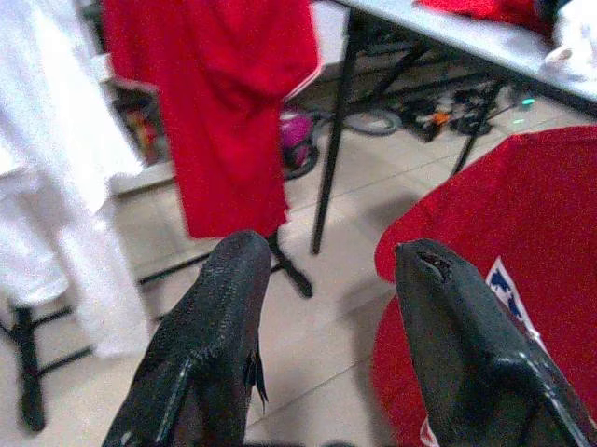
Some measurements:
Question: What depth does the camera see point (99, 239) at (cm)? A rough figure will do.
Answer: ~62 cm

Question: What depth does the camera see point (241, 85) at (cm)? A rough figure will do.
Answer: ~65 cm

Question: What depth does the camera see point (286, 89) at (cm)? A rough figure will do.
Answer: ~65 cm

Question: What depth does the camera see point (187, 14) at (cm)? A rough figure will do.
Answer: ~60 cm

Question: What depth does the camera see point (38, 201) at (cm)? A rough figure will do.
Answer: ~54 cm

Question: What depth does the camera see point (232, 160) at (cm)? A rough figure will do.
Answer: ~76 cm

